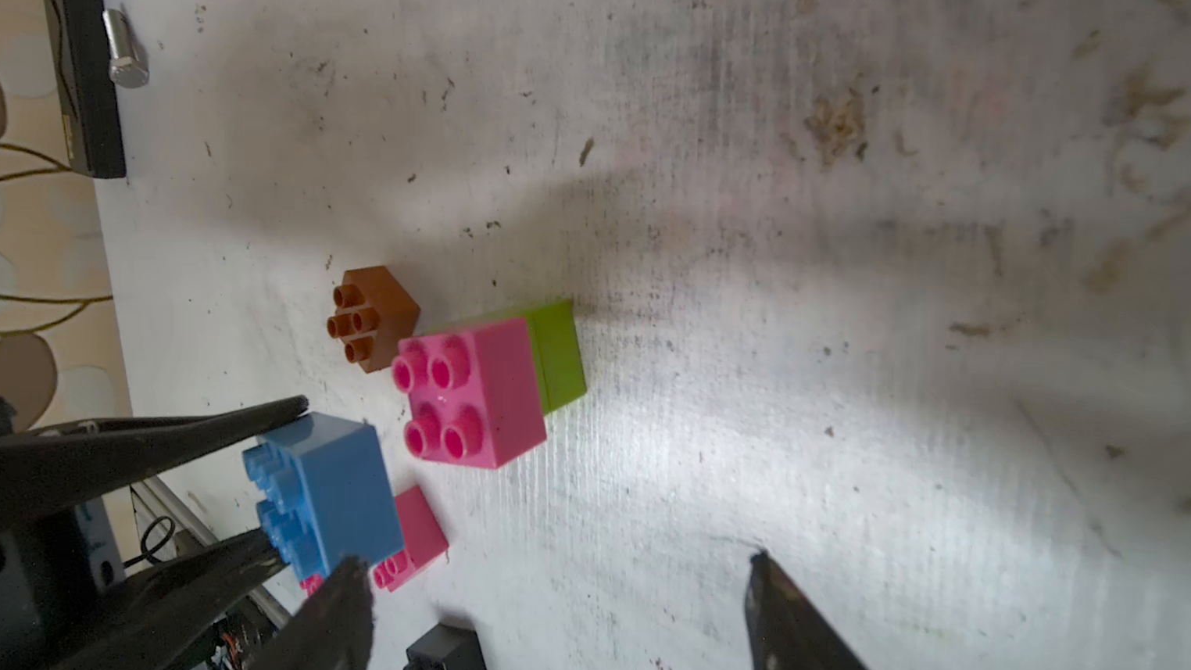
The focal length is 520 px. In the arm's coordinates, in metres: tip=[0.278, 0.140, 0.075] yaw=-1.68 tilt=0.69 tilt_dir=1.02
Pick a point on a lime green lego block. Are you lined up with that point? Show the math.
Lime green lego block: pixel (552, 319)
Going straight down, the gripper lands at: (710, 446)
Offset right in the picture: about -0.049 m
Offset up in the picture: about 0.030 m
Picture right, in the arm's axes = (cos(yaw), sin(yaw)) = (cos(-1.68), sin(-1.68)) = (-0.109, -0.994)
Picture up, in the arm's axes = (-sin(yaw), cos(yaw)) = (0.994, -0.109)
Move = offset right * picture right + offset up * picture up = -0.049 * (-0.109, -0.994) + 0.030 * (0.994, -0.109) = (0.035, 0.045) m
New position = tip + move = (0.278, 0.140) + (0.035, 0.045) = (0.313, 0.185) m
Length of the move = sqrt(0.035^2 + 0.045^2) = 0.057 m
Lined up (within 0.02 m)? 0.057 >= 0.02, so no
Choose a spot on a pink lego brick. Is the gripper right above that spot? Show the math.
Pink lego brick: pixel (469, 381)
Going straight down, the gripper lands at: (710, 446)
Offset right in the picture: about -0.040 m
Offset up in the picture: about 0.025 m
Picture right, in the arm's axes = (cos(yaw), sin(yaw)) = (cos(-1.68), sin(-1.68)) = (-0.109, -0.994)
Picture up, in the arm's axes = (-sin(yaw), cos(yaw)) = (0.994, -0.109)
Move = offset right * picture right + offset up * picture up = -0.040 * (-0.109, -0.994) + 0.025 * (0.994, -0.109) = (0.029, 0.037) m
New position = tip + move = (0.278, 0.140) + (0.029, 0.037) = (0.307, 0.177) m
Length of the move = sqrt(0.029^2 + 0.037^2) = 0.047 m
Lined up (within 0.02 m)? 0.047 >= 0.02, so no
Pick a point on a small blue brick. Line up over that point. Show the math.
Small blue brick: pixel (328, 514)
Going straight down, the gripper lands at: (710, 446)
Offset right in the picture: about -0.081 m
Offset up in the picture: about -0.016 m
Picture right, in the arm's axes = (cos(yaw), sin(yaw)) = (cos(-1.68), sin(-1.68)) = (-0.109, -0.994)
Picture up, in the arm's axes = (-sin(yaw), cos(yaw)) = (0.994, -0.109)
Move = offset right * picture right + offset up * picture up = -0.081 * (-0.109, -0.994) + (-0.016) * (0.994, -0.109) = (-0.007, 0.082) m
New position = tip + move = (0.278, 0.140) + (-0.007, 0.082) = (0.271, 0.222) m
Length of the move = sqrt((-0.007)^2 + 0.082^2) = 0.082 m
Lined up before moving (within 0.02 m)? 0.082 >= 0.02, so no
